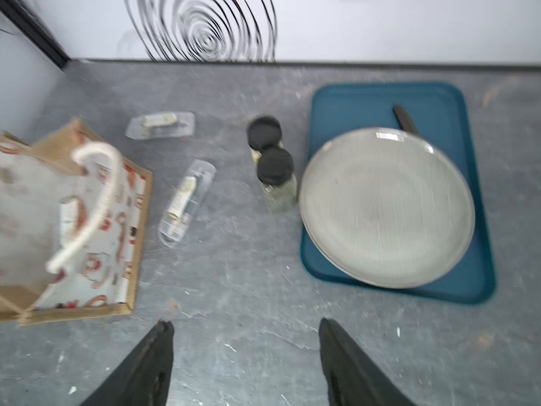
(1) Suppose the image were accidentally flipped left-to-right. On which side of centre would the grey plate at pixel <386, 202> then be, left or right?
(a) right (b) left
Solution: b
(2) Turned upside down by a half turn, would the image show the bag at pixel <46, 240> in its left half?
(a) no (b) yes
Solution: a
